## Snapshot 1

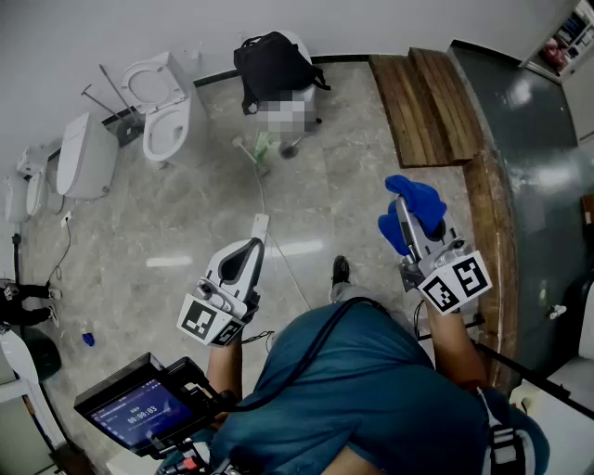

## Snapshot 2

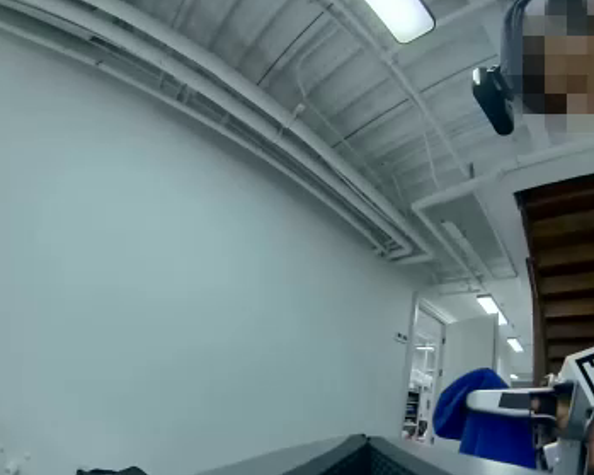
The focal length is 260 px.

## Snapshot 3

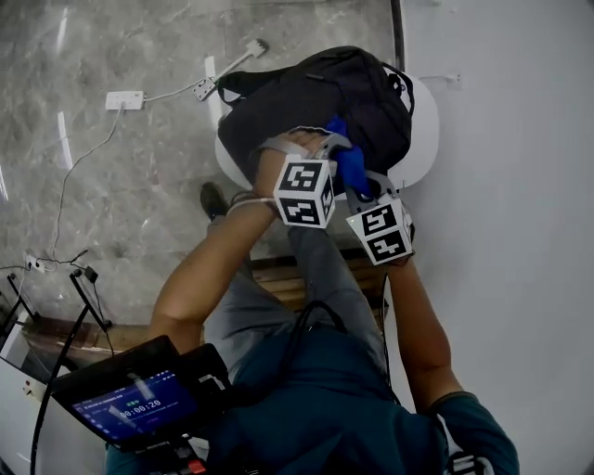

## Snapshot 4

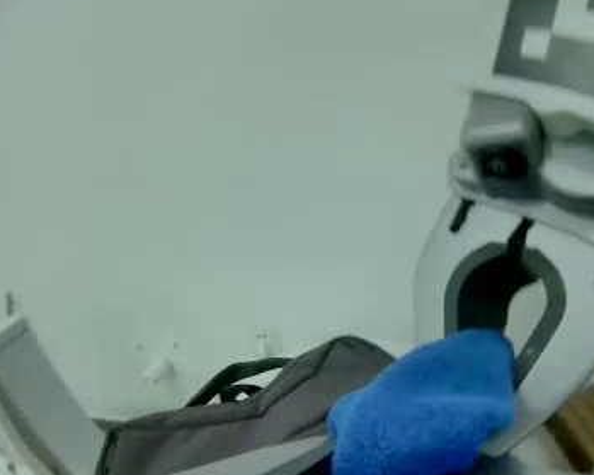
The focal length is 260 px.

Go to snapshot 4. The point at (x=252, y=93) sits 0.58 m from the camera.
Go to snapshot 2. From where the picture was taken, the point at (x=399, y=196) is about 2.11 m away.
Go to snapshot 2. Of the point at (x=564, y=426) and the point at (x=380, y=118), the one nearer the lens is the point at (x=564, y=426).
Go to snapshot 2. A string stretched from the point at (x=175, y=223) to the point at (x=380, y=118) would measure 1.42 m.
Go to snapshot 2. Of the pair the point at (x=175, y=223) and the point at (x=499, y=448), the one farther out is the point at (x=175, y=223).
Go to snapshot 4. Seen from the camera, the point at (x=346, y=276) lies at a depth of 0.61 m.
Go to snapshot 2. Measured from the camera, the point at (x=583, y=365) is 0.15 m away.
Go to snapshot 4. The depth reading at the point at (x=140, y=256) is 0.69 m.
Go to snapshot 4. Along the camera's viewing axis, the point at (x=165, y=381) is 0.74 m out.
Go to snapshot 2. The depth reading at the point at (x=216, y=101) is 1.56 m.
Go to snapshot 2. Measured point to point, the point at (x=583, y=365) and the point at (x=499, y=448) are 0.14 m apart.
